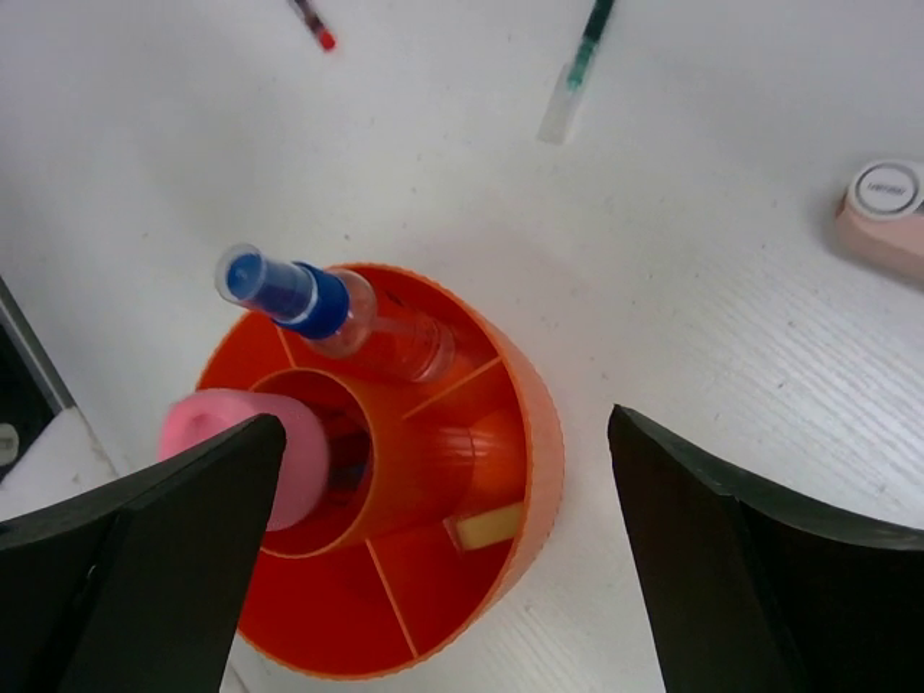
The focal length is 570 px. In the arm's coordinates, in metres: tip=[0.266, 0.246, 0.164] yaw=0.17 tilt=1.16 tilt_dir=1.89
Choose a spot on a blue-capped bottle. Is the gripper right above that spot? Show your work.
Blue-capped bottle: pixel (354, 324)
Going straight down, the gripper lands at: (549, 458)
Offset right in the image ≈ -0.040 m
Offset up in the image ≈ 0.038 m
Image right, in the arm's axes = (cos(yaw), sin(yaw)) = (cos(0.17), sin(0.17)) = (0.986, 0.169)
Image up, in the arm's axes = (-sin(yaw), cos(yaw)) = (-0.169, 0.986)
Move = offset right × image right + offset up × image up = -0.040 × (0.986, 0.169) + 0.038 × (-0.169, 0.986) = (-0.046, 0.031) m
New position = tip + move = (0.266, 0.246) + (-0.046, 0.031) = (0.220, 0.277) m
Length of the move = √((-0.046)² + 0.031²) = 0.055 m
Lined up (within 0.02 m)? 0.055 ≥ 0.02, so no
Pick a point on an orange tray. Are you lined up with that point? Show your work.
Orange tray: pixel (364, 588)
Going straight down, the gripper lands at: (549, 458)
Offset right in the image ≈ -0.067 m
Offset up in the image ≈ -0.053 m
Image right, in the arm's axes = (cos(yaw), sin(yaw)) = (cos(0.17), sin(0.17)) = (0.986, 0.169)
Image up, in the arm's axes = (-sin(yaw), cos(yaw)) = (-0.169, 0.986)
Move = offset right × image right + offset up × image up = -0.067 × (0.986, 0.169) + (-0.053) × (-0.169, 0.986) = (-0.057, -0.064) m
New position = tip + move = (0.266, 0.246) + (-0.057, -0.064) = (0.209, 0.182) m
Length of the move = √((-0.057)² + (-0.064)²) = 0.086 m
Lined up (within 0.02 m)? 0.086 ≥ 0.02, so no
